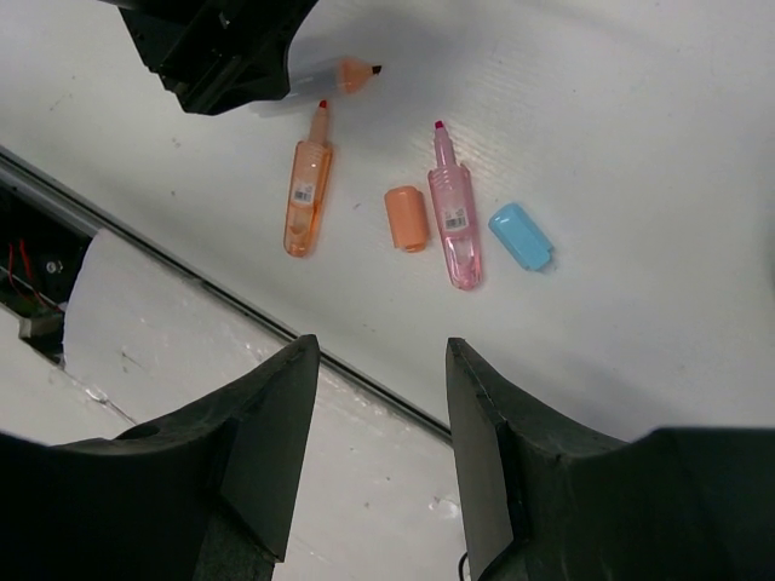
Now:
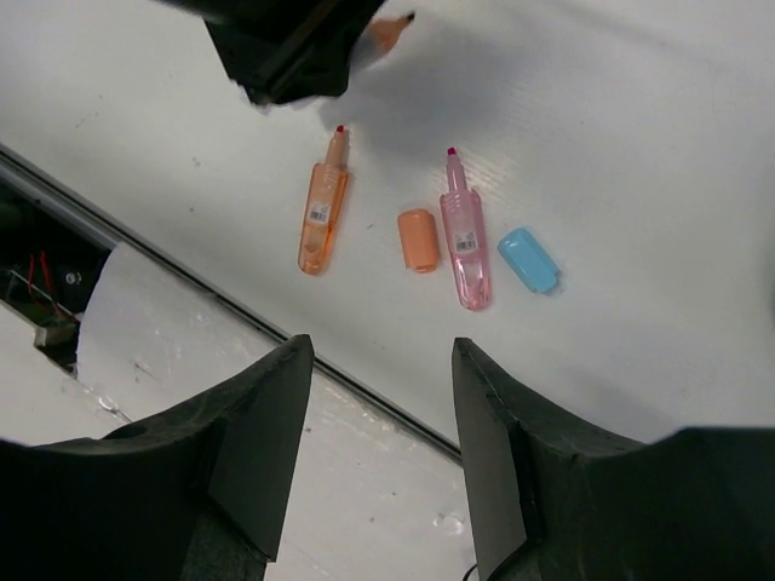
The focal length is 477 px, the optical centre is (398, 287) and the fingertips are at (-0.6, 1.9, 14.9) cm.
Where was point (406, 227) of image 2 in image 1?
[394, 206]
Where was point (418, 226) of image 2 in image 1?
[406, 204]
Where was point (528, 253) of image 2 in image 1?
[520, 229]
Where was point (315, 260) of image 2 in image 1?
[301, 242]
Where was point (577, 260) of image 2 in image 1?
[571, 236]
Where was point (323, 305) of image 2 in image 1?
[311, 288]
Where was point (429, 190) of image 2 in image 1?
[416, 166]
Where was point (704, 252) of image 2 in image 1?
[704, 226]
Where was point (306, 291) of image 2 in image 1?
[293, 274]
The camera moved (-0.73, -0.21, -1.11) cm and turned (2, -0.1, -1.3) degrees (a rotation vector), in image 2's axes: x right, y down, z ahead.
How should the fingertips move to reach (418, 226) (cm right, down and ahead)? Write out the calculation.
Match in image 1: (406, 204)
Lens distortion: small
Without the rotation = (406, 204) rotated by (-2, 0.1, 1.3) degrees = (408, 221)
Disparity in x = 408 - 418 = -10 px
Pixels from centre = 408 - 398 = 10 px
Depth = (focal length * move right - pixels from centre * move ahead) / disparity = (477 * (-0.73) - 10 * (-1.11)) / (-10) = (-348.21 - (-11.1)) / (-10) = -337.11 / (-10) = 33.7 cm
Right of the camera = (x - centre x) * depth / focal length = (418 - 398) * 33.7 / 477 = 1.4 cm
Down from the camera = (y - centre y) * depth / focal length = (226 - 287) * 33.7 / 477 = -4.3 cm
Offset = (right, down, depth) - fingertips = (1.4, -4.3, 33.7) - (-0.6, 1.9, 14.9) = (2.0, -6.2, 18.8) cm
Would closing now pinch that exact spot? no
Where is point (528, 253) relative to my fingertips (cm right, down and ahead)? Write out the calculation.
Match in image 1: (520, 229)
Lens distortion: small
Without the rotation = (520, 229) rotated by (-2, 0.1, 1.3) degrees = (522, 249)
Disparity in x = 522 - 528 = -6 px, too small to triangulate
Depth: about 31.6 cm
Right of the camera = (x - centre x) * depth / focal length = (528 - 398) * 31.6 / 477 = 8.6 cm
Down from the camera = (y - centre y) * depth / focal length = (253 - 287) * 31.6 / 477 = -2.3 cm
Offset = (right, down, depth) - fingertips = (8.6, -2.3, 31.6) - (-0.6, 1.9, 14.9) = (9.2, -4.2, 16.7) cm
Would closing now pinch that exact spot? no
